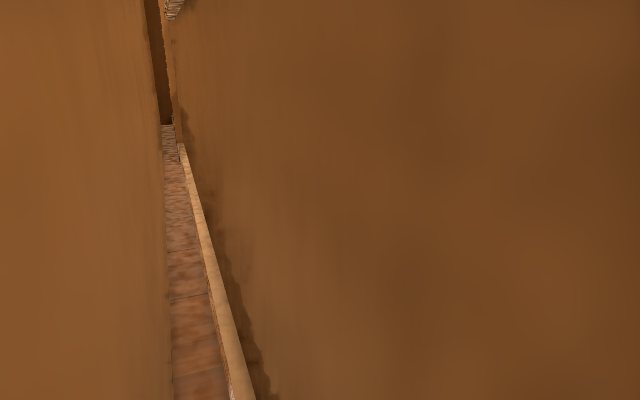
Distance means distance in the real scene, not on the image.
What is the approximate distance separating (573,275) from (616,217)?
2.1 cm

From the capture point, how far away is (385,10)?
0.19 metres

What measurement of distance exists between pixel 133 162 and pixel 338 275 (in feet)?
2.15

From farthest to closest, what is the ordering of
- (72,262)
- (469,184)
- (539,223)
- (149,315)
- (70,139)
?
1. (149,315)
2. (70,139)
3. (72,262)
4. (469,184)
5. (539,223)

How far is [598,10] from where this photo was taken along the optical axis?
0.10 m

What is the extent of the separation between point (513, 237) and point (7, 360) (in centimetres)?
19.4

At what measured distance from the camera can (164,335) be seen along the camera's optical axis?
1026 mm

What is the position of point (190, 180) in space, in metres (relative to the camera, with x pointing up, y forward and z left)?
(0.107, 2.335, 0.711)

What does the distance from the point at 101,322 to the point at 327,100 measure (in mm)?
256

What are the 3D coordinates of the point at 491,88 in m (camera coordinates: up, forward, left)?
(0.036, 0.136, -0.055)

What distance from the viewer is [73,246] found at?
11.43 inches

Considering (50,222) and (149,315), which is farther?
(149,315)

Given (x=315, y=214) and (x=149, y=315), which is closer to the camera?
(x=315, y=214)

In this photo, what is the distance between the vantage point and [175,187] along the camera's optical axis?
2649mm

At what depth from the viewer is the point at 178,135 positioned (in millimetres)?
3256

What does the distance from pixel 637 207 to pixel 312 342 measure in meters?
0.33

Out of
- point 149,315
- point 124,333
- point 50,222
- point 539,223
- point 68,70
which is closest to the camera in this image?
point 539,223

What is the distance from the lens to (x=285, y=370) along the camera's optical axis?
0.53 meters

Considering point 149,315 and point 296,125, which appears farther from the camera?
point 149,315

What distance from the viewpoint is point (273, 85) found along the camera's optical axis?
403 mm

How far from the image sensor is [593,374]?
0.375ft

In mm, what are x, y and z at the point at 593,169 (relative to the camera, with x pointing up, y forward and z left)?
(8, 107, -69)

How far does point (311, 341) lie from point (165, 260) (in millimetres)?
1330
